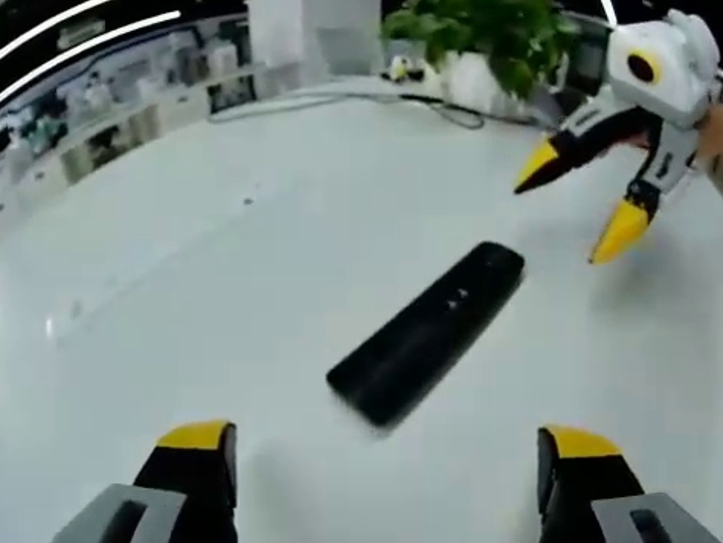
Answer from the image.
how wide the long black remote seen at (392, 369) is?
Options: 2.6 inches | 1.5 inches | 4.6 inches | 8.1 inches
1.5 inches
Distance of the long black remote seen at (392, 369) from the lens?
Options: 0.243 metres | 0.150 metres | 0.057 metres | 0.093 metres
0.150 metres
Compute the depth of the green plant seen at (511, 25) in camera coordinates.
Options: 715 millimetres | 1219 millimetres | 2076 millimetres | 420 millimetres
420 millimetres
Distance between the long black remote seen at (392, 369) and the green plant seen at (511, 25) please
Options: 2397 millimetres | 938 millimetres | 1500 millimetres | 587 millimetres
587 millimetres
